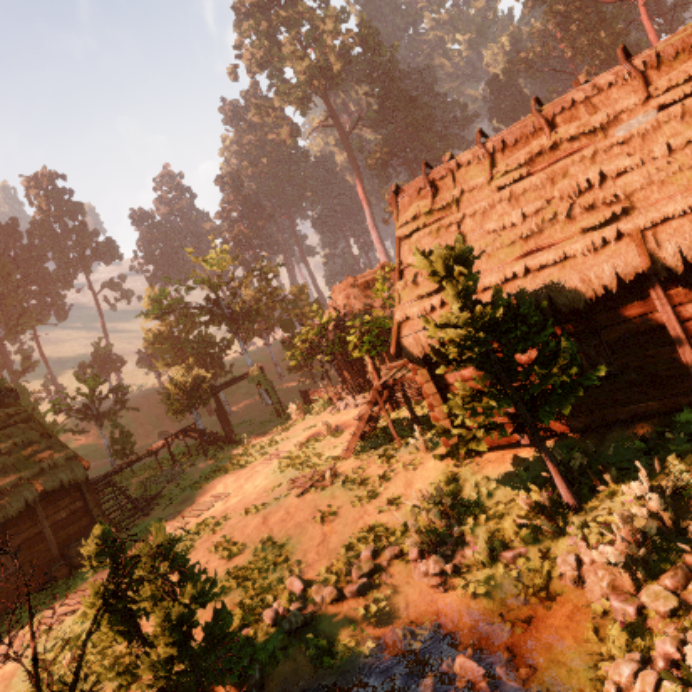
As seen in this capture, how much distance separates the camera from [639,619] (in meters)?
9.23

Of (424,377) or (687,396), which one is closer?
(687,396)

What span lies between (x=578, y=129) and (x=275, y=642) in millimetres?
14325

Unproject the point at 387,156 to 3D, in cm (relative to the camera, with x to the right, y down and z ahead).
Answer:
(472, -2282, 6313)

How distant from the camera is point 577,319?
13247mm

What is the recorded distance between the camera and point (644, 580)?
9.94 m

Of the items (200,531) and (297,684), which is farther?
(200,531)

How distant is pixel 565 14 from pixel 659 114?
59.9 metres

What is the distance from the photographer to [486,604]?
11.5 metres

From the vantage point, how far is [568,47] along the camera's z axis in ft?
198

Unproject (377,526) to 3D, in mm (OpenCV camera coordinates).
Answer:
(707, 4616, 14719)

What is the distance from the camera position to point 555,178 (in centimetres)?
1415

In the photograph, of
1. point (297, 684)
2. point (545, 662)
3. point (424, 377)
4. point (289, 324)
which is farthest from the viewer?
point (289, 324)

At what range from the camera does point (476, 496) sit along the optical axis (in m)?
13.7

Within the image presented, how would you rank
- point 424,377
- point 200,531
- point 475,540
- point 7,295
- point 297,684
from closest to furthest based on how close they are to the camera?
point 297,684
point 475,540
point 424,377
point 200,531
point 7,295

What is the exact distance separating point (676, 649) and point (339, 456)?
1244 centimetres

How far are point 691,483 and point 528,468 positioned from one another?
129 inches

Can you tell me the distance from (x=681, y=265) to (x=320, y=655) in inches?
419

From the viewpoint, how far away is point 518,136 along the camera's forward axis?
15.7 meters

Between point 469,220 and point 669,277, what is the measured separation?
17.0 ft

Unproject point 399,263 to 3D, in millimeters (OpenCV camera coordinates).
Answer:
(1565, -2622, 16784)

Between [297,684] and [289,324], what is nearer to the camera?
[297,684]

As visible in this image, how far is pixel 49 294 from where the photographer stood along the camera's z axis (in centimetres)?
5800
